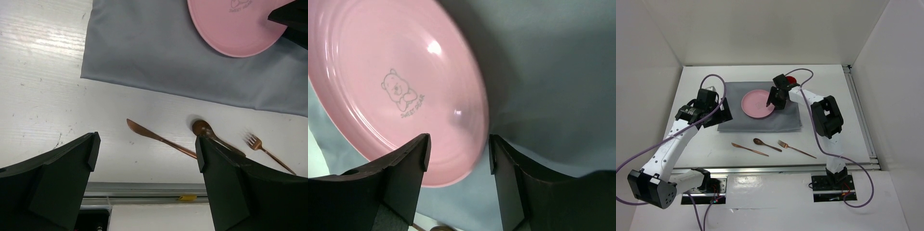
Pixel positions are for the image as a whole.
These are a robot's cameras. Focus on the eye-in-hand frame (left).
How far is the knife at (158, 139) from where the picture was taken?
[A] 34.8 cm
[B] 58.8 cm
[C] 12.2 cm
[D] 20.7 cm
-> [A]
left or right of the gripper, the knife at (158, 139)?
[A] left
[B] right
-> [B]
